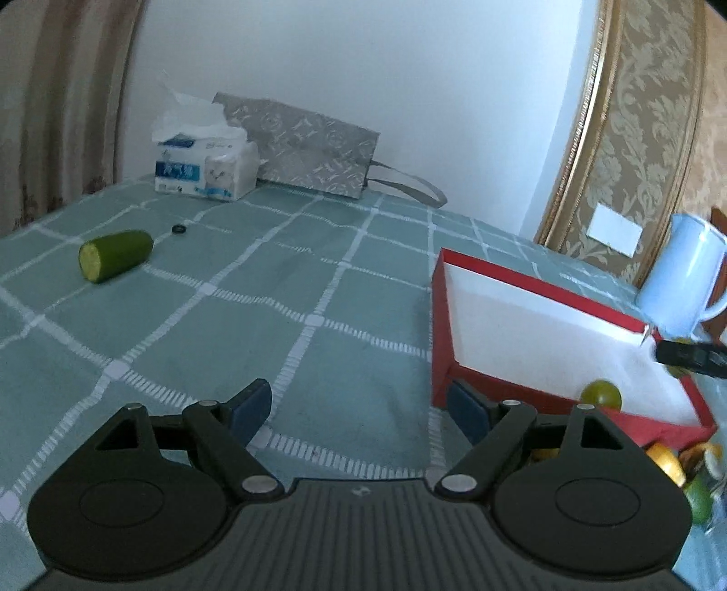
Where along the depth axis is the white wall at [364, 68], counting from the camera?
66.4 cm
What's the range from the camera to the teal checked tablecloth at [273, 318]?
23.1 cm
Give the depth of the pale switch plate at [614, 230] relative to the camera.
66.9 cm
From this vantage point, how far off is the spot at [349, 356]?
21.7 cm
